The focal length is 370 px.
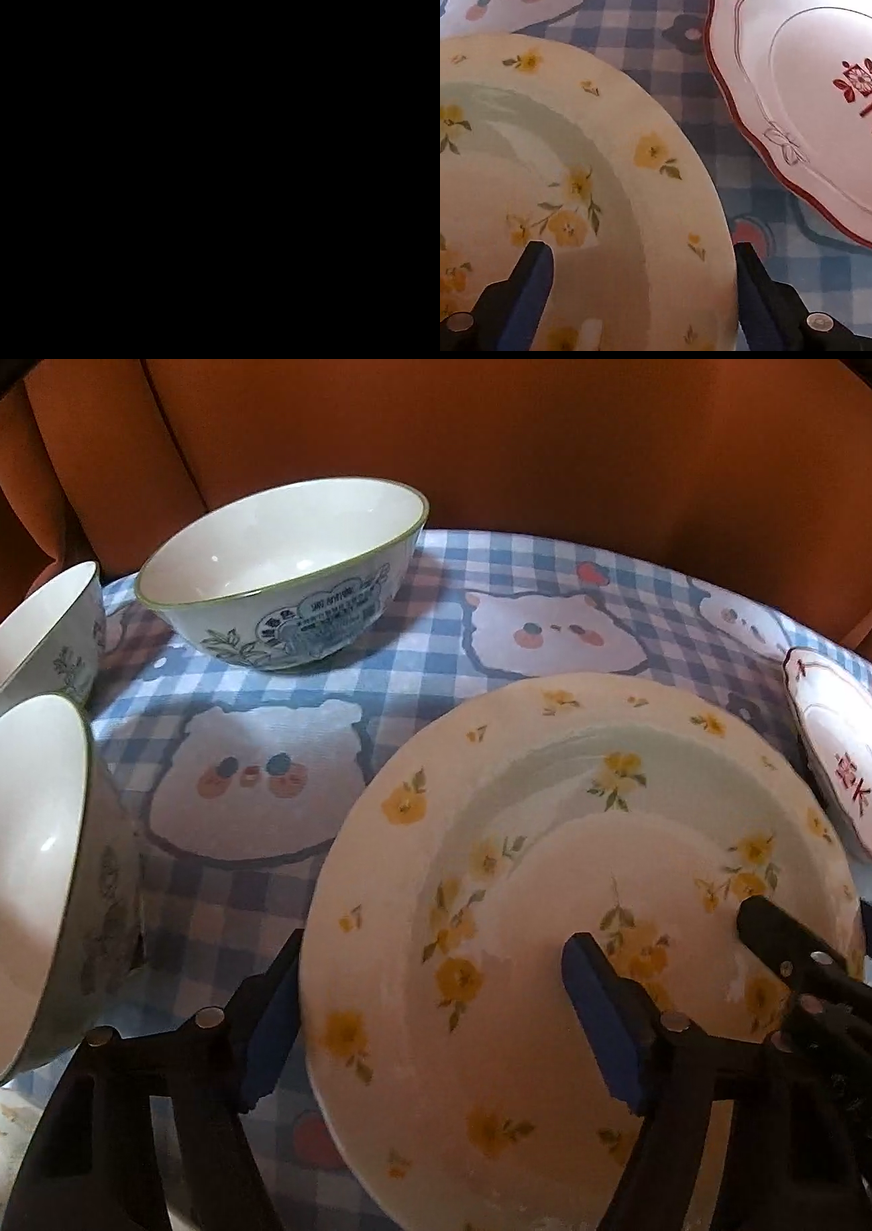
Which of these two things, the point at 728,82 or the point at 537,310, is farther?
the point at 728,82

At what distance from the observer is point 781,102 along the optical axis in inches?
5.97

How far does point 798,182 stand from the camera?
11.0 centimetres

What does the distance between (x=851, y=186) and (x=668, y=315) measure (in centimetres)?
9.9

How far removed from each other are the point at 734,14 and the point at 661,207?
0.091m

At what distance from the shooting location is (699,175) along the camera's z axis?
11.1 cm

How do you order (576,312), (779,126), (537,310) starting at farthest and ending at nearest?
1. (779,126)
2. (576,312)
3. (537,310)

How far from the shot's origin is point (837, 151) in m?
0.149

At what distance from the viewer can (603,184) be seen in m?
0.117

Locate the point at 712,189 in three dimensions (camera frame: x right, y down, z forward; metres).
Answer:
(0.017, 0.004, 0.109)

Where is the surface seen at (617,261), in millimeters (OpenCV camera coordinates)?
(-12, 27, 112)

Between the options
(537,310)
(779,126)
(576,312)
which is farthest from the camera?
(779,126)

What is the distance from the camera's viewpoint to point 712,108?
16.0cm

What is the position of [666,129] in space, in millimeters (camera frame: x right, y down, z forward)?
(3, -15, 117)

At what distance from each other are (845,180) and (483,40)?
16.5cm

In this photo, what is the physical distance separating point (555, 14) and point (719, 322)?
0.570 feet

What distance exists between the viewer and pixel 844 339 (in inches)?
2.69

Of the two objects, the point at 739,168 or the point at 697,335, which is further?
the point at 739,168

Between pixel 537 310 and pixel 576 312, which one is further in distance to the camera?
pixel 576 312

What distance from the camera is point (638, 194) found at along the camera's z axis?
4.33 inches

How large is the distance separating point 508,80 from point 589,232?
0.063 meters

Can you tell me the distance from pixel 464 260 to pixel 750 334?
4.13 inches

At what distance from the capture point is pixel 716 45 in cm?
13.3
